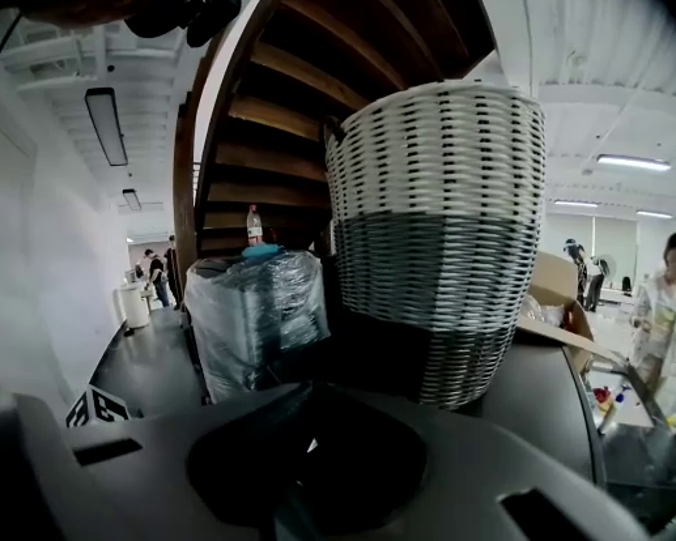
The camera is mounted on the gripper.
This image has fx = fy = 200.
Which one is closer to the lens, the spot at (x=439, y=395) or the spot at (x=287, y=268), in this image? spot at (x=439, y=395)
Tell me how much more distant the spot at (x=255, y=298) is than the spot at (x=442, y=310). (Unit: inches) 17.3
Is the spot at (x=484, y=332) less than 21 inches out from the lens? yes
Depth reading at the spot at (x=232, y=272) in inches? 25.2
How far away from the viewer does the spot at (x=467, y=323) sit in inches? 9.0
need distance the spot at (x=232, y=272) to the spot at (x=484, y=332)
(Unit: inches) 27.9
